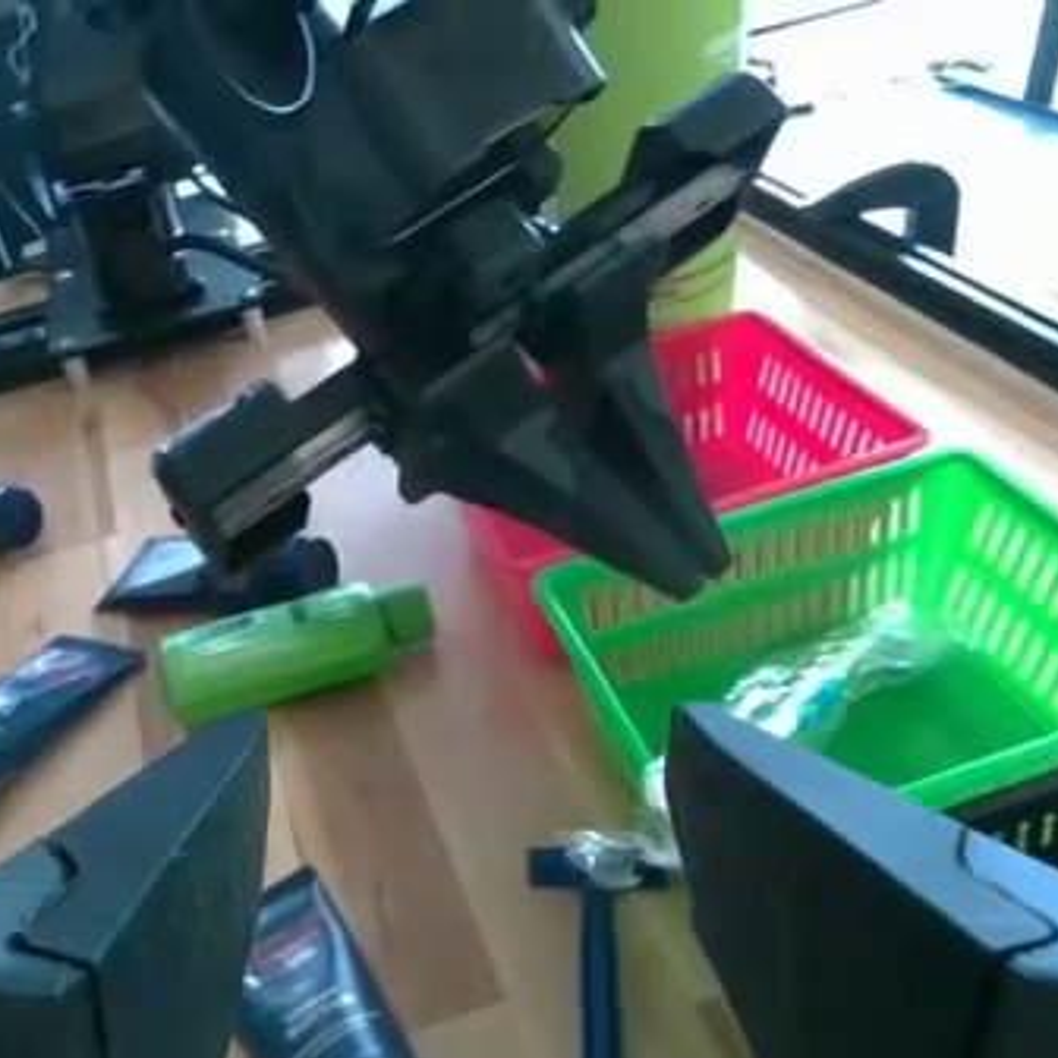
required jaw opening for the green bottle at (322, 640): 3 cm
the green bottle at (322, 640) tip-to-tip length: 10 cm
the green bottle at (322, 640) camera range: 36 cm
